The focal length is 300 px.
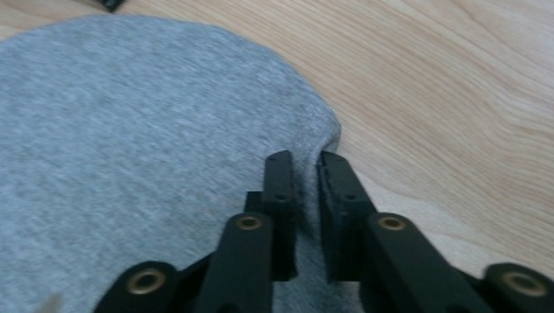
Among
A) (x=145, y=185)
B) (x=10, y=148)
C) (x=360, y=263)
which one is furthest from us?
(x=10, y=148)

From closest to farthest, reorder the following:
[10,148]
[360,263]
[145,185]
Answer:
[360,263] → [145,185] → [10,148]

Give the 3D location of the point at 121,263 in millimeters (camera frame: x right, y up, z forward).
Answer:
(-47, -32, 90)

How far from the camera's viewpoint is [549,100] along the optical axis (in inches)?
4.81

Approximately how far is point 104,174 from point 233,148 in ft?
0.143

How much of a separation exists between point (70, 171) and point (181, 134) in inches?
1.53

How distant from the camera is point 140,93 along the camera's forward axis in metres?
0.123

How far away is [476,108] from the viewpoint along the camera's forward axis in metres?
0.123

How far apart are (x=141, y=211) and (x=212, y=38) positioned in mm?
81

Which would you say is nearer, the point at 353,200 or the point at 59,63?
the point at 353,200

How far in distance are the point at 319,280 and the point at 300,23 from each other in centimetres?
11.2

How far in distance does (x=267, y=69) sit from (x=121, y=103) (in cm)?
5.5

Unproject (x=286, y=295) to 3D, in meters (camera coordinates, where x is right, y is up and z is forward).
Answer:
(0.003, -0.040, 0.085)

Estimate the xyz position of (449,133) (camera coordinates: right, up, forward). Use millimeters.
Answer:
(70, 10, 120)

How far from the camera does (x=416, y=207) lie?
11.3 cm

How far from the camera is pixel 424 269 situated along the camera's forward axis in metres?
0.053

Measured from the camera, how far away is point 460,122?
0.398ft

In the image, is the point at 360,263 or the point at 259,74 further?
the point at 259,74

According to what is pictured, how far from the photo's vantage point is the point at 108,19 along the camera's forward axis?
13.8cm

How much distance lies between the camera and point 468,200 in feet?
0.369

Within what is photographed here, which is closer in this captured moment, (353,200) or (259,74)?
(353,200)

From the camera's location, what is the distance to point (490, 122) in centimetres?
12.1
